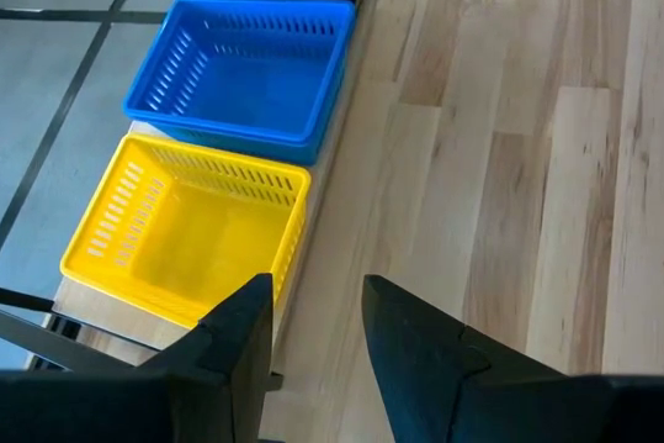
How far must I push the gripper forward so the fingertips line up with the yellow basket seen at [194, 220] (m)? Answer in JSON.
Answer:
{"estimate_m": 0.220}
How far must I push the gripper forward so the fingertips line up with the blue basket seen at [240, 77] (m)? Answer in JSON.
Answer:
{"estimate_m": 0.297}
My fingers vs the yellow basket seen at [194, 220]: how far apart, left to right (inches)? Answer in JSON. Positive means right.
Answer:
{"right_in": -3.6}
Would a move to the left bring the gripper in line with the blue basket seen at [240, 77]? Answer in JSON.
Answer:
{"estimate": true}
